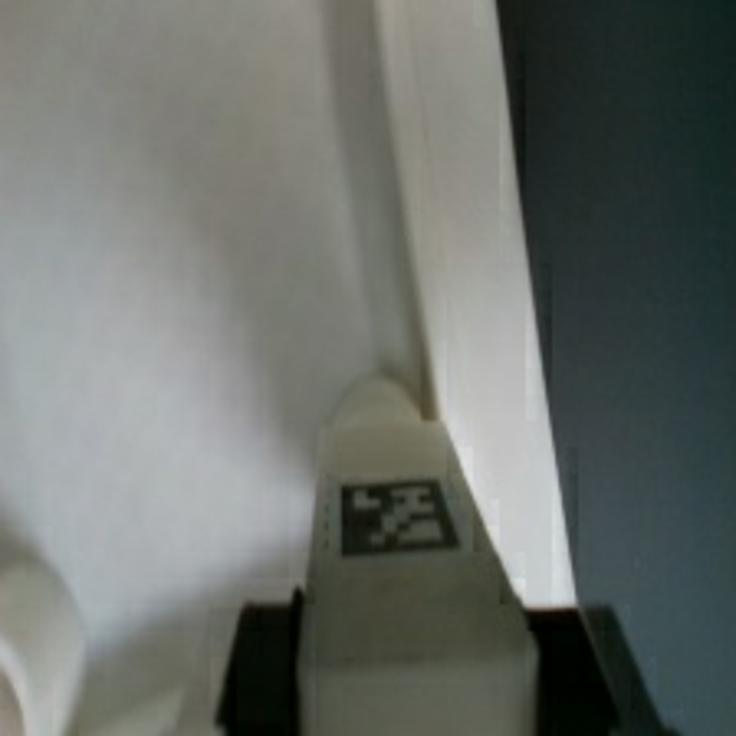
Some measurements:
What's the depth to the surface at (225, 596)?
The surface at (225, 596) appears at a camera distance of 0.160 m.
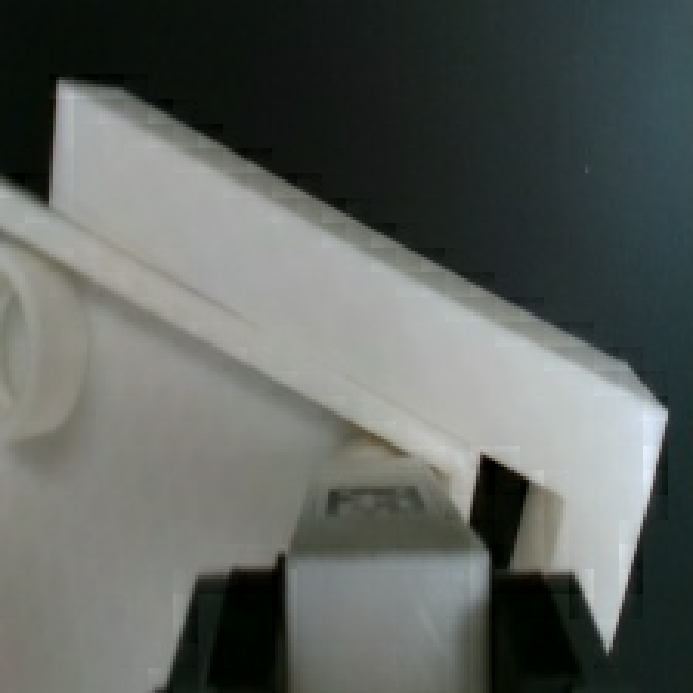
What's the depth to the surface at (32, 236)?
The surface at (32, 236) appears at a camera distance of 0.136 m.
